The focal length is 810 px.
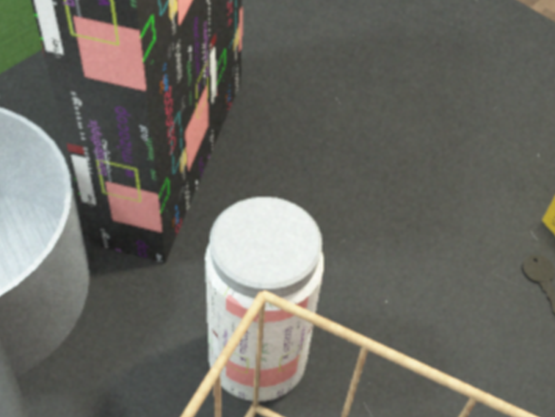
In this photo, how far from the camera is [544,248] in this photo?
2.005 ft

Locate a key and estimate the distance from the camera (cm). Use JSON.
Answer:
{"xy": [543, 278], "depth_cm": 59.0}

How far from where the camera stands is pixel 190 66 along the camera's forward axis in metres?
0.530

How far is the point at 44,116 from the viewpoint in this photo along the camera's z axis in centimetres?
66.6

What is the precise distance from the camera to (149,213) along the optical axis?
540mm

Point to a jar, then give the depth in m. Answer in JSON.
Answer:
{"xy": [251, 267], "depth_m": 0.418}

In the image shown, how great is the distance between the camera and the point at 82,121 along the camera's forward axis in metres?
0.485

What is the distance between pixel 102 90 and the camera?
45.9 cm

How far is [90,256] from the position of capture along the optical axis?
23.03 inches
